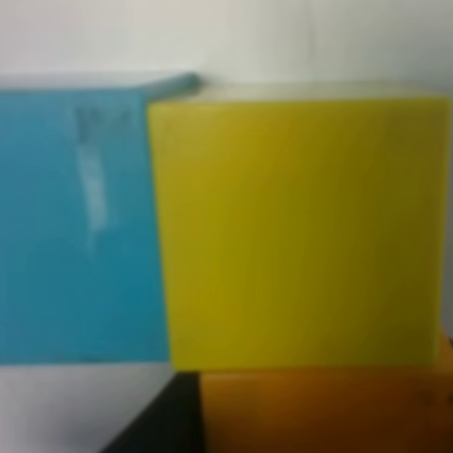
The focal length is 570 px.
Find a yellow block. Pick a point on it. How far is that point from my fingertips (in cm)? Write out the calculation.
Where the fingertips would meet: at (312, 370), depth ~ 12.0 cm
Yellow block: at (301, 193), depth ~ 9.0 cm
Forward = object depth - fingertip depth = 9.0 - 12.0 = -3.0 cm
Right of the fingertips ~ -0.2 cm
Down from the fingertips ~ -3.5 cm
Distance = sqrt(forward**2 + right**2 + down**2) = sqrt((-3.0)**2 + (-0.2)**2 + (-3.5)**2) = 4.6 cm
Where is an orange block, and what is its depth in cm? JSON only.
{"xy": [406, 408], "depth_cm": 10.3}
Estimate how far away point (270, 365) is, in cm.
10.1
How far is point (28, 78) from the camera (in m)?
0.123
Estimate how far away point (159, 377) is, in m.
0.142
